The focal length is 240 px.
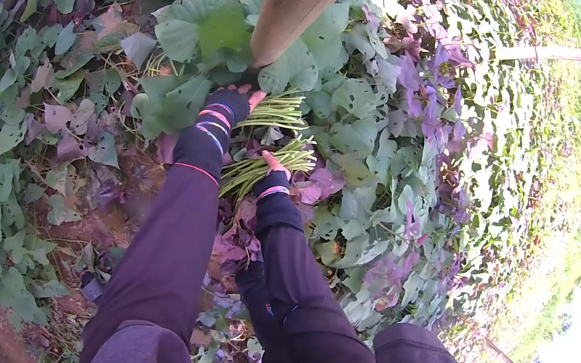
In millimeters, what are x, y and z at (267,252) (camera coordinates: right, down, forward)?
(-37, 114, 378)

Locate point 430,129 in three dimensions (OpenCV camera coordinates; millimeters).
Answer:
(418, -157, 619)

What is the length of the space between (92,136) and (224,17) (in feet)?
1.687

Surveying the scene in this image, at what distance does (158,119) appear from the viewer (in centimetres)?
43.5

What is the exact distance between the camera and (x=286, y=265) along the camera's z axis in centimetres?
34.6

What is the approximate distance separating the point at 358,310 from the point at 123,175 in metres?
0.830

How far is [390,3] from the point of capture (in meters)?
0.640

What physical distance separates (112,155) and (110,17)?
1.328 ft

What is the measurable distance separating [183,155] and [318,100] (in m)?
0.362

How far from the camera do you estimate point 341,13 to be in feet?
1.244

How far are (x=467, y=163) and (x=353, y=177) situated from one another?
72.3cm

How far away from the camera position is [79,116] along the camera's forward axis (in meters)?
0.471

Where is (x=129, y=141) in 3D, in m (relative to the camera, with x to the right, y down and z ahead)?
(-0.474, -0.121, 0.590)

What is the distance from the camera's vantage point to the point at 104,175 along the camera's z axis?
0.586m

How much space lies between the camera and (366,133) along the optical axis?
554 mm

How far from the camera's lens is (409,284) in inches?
30.23

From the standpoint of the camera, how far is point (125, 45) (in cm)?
45.6

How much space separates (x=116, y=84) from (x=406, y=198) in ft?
2.995
